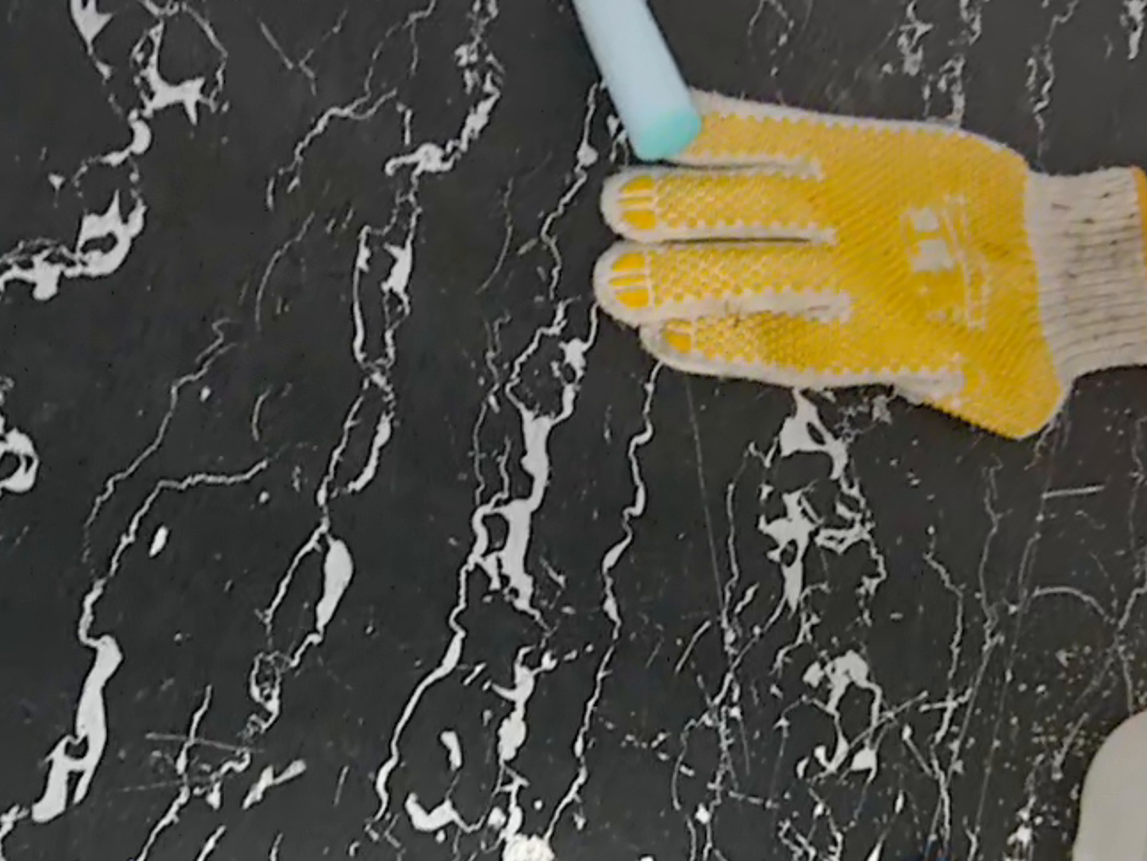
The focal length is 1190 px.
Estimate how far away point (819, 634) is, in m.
0.429
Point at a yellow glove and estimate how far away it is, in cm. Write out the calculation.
Pixel: (826, 251)
Opposite edges: (870, 384), (922, 124)
Size in pixels = sqrt((922 - 870)**2 + (384 - 124)**2) = 265 px
True size ~ 10.3 cm
Depth = focal length * true size / size in pixels = 1190 * 10.3 / 265 = 46.3 cm
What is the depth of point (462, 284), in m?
0.410
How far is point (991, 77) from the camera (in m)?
0.484
